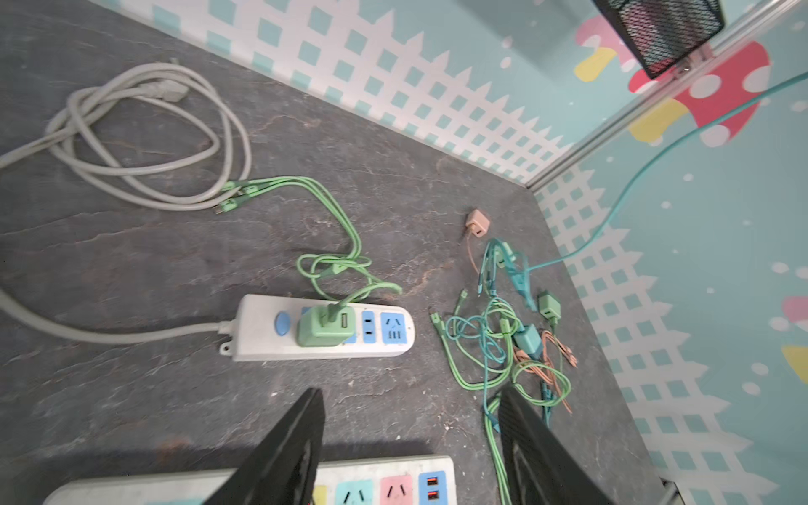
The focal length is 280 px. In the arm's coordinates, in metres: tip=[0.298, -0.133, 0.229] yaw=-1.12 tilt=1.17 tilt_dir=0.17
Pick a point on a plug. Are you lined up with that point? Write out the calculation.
Plug: pixel (326, 327)
Spot straight below the gripper: (263, 441)
Offset right in the picture ≈ 0.016 m
Offset up in the picture ≈ 0.074 m
Picture right, in the arm's axes = (cos(yaw), sin(yaw)) = (cos(-1.12), sin(-1.12)) = (0.436, -0.900)
Picture up, in the arm's axes = (-sin(yaw), cos(yaw)) = (0.900, 0.436)
Move = offset right × picture right + offset up × picture up = 0.016 × (0.436, -0.900) + 0.074 × (0.900, 0.436) = (0.074, 0.018) m
Target = tip + move = (0.298, -0.133) + (0.074, 0.018) = (0.372, -0.115) m
Length of the move = √(0.074² + 0.018²) = 0.076 m
Lined up (within 0.02 m)? 0.076 ≥ 0.02, so no
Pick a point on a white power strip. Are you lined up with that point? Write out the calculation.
White power strip: pixel (265, 325)
Spot straight below the gripper: (263, 441)
Offset right in the picture ≈ -0.027 m
Offset up in the picture ≈ 0.081 m
Picture right, in the arm's axes = (cos(yaw), sin(yaw)) = (cos(-1.12), sin(-1.12)) = (0.436, -0.900)
Picture up, in the arm's axes = (-sin(yaw), cos(yaw)) = (0.900, 0.436)
Move = offset right × picture right + offset up × picture up = -0.027 × (0.436, -0.900) + 0.081 × (0.900, 0.436) = (0.061, 0.060) m
Target = tip + move = (0.298, -0.133) + (0.061, 0.060) = (0.359, -0.073) m
Length of the move = √(0.061² + 0.060²) = 0.086 m
Lined up (within 0.02 m)? 0.086 ≥ 0.02, so no
